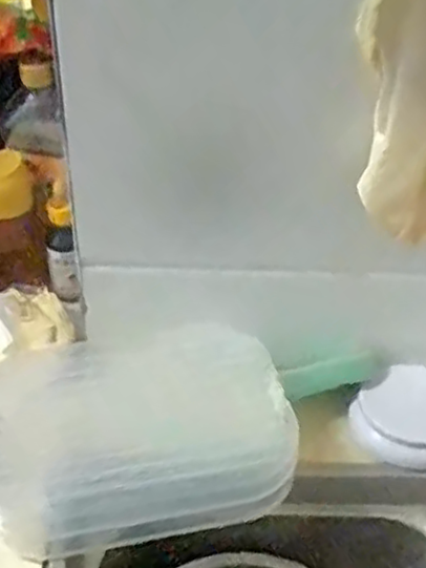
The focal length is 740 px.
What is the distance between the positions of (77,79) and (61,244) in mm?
260

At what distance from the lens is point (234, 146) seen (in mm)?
695

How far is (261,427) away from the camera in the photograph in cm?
68.7

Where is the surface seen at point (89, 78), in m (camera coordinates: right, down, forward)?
(-0.104, -0.171, 0.632)

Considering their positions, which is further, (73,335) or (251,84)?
(73,335)

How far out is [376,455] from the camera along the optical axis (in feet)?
2.43

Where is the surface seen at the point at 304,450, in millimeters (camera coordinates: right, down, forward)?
(93, 169, 739)

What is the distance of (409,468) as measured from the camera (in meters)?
0.73

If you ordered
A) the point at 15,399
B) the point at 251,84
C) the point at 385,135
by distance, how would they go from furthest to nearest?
the point at 15,399
the point at 251,84
the point at 385,135

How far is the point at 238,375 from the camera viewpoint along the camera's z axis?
2.393ft

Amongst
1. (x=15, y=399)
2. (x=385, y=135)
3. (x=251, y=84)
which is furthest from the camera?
(x=15, y=399)

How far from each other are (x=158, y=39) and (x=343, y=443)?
425 mm

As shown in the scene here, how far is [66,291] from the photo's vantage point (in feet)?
2.89

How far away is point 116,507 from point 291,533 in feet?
0.67

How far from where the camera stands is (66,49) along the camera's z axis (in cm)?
60.9

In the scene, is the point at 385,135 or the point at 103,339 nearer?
the point at 385,135

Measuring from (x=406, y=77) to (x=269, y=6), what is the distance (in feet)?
0.40

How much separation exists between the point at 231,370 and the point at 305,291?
0.11 metres

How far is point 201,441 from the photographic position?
680 millimetres

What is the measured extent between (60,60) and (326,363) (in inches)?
15.14

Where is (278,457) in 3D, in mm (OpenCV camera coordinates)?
(60, 159, 667)

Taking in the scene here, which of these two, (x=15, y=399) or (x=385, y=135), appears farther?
(x=15, y=399)

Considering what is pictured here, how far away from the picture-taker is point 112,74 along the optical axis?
634 millimetres
